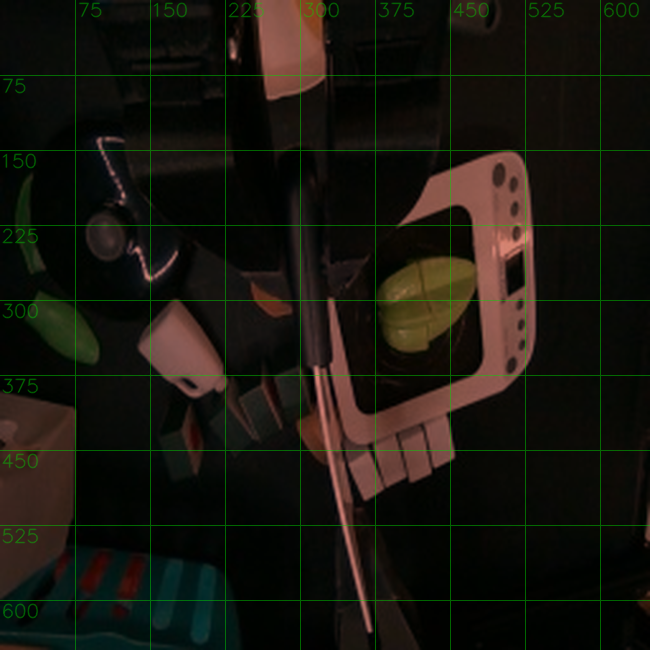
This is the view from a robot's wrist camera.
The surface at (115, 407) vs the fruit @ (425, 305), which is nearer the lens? The fruit @ (425, 305)
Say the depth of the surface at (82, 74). 10.7in
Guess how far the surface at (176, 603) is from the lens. 14.1in
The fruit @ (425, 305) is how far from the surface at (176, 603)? 11.6in
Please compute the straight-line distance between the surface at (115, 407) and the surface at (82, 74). 7.9in
